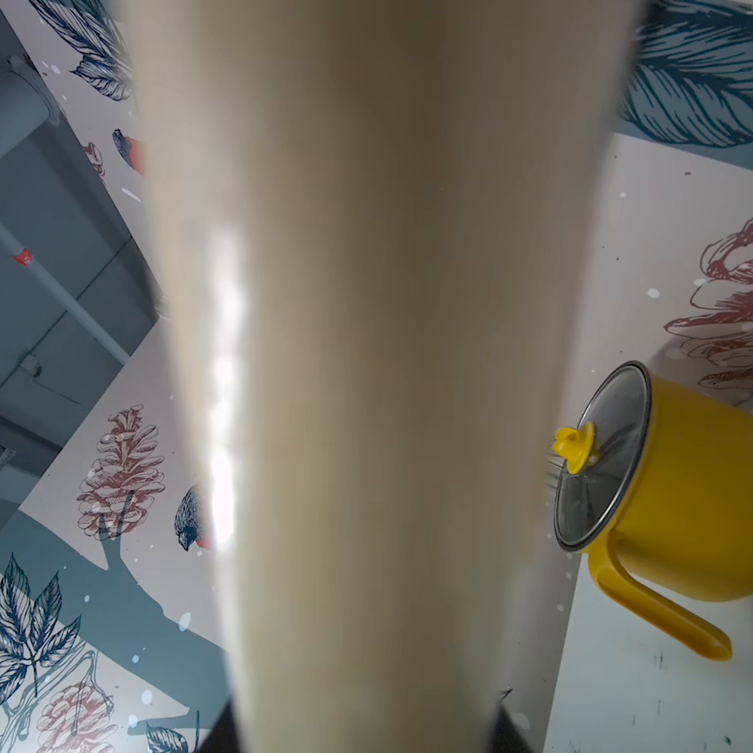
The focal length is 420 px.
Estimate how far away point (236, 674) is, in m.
0.070
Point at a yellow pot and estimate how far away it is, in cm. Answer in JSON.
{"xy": [683, 479], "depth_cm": 31.4}
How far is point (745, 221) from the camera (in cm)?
32.7
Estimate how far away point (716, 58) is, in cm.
26.7
